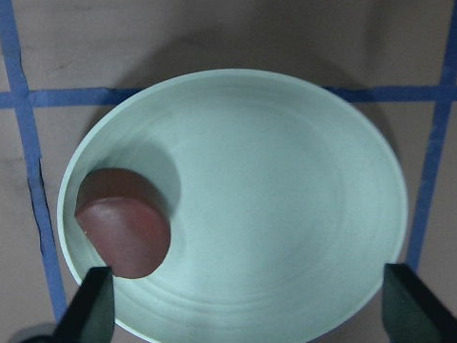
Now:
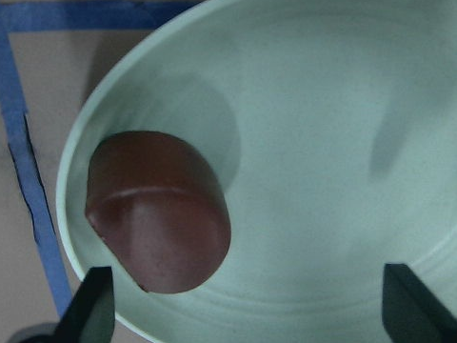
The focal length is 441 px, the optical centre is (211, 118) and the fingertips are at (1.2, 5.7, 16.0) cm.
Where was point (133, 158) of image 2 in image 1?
[107, 182]
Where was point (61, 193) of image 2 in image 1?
[61, 206]
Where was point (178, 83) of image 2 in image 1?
[137, 137]
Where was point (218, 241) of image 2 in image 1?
[162, 236]
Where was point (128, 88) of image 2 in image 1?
[104, 139]
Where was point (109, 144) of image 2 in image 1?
[92, 175]
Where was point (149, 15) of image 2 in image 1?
[119, 97]
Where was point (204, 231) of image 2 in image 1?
[152, 228]
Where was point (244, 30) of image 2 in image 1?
[175, 104]
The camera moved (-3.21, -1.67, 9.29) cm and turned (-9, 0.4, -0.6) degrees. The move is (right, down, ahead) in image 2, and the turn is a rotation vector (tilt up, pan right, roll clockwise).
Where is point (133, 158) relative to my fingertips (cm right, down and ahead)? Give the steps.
Match in image 1: (107, 182)
Lens distortion: small
Without the rotation = (107, 182) rotated by (9, -0.4, 0.6) degrees = (105, 111)
Parallax in y = 111 - 158 = -47 px
Pixels from centre = 111 - 118 = -7 px
Depth = (focal length · move down - pixels from centre · move ahead) / parallax = (441 · (-1.67) - (-7) · 9.29) / (-47) = (-736.47 - (-65.03)) / (-47) = -671.44 / (-47) = 14.3 cm
Right of the camera = (x - centre x) · depth / focal length = (133 - 211) · 14.3 / 441 = -2.5 cm
Down from the camera = (y - centre y) · depth / focal length = (158 - 118) · 14.3 / 441 = 1.3 cm
Offset = (right, down, depth) - fingertips = (-2.5, 1.3, 14.3) - (1.2, 5.7, 16.0) = (-3.7, -4.4, -1.7) cm
Between the fingers? no
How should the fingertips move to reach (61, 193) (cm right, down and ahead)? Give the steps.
Match in image 1: (61, 206)
Lens distortion: small
Without the rotation = (61, 206) rotated by (9, -0.4, 0.6) degrees = (60, 134)
Parallax in y = 134 - 193 = -59 px
Pixels from centre = 134 - 118 = 16 px
Depth = (focal length · move down - pixels from centre · move ahead) / parallax = (441 · (-1.67) - 16 · 9.29) / (-59) = (-736.47 - 148.64) / (-59) = -885.11 / (-59) = 15.0 cm
Right of the camera = (x - centre x) · depth / focal length = (61 - 211) · 15.0 / 441 = -5.1 cm
Down from the camera = (y - centre y) · depth / focal length = (193 - 118) · 15.0 / 441 = 2.6 cm
Offset = (right, down, depth) - fingertips = (-5.1, 2.6, 15.0) - (1.2, 5.7, 16.0) = (-6.3, -3.1, -1.0) cm
Between the fingers? no
